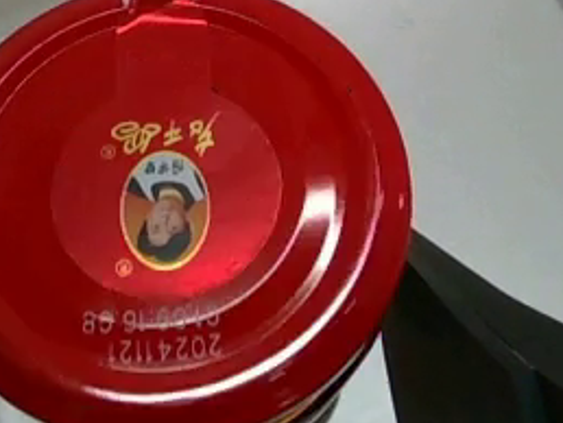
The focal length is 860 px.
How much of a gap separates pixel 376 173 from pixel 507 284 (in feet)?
1.274

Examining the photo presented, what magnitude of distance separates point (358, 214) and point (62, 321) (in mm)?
38

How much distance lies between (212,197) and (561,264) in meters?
0.411

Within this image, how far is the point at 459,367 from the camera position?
0.106m

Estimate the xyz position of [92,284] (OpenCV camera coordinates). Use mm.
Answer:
(-23, 9, 104)

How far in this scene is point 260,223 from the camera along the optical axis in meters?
0.106

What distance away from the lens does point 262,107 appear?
0.112 meters

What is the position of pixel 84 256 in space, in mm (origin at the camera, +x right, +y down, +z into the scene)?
(-24, 5, 105)

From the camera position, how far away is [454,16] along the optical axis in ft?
1.816

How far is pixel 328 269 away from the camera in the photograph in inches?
4.12

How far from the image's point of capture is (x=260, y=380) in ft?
0.329

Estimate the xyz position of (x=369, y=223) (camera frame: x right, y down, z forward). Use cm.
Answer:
(1.1, 0.1, 10.7)

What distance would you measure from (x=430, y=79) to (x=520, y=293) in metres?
0.141

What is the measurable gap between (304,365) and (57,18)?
2.29 inches

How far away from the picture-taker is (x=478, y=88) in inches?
20.88

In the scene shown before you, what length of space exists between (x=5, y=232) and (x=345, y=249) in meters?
0.042

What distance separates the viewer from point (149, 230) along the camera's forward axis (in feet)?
0.346

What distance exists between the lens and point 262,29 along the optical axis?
4.58 inches
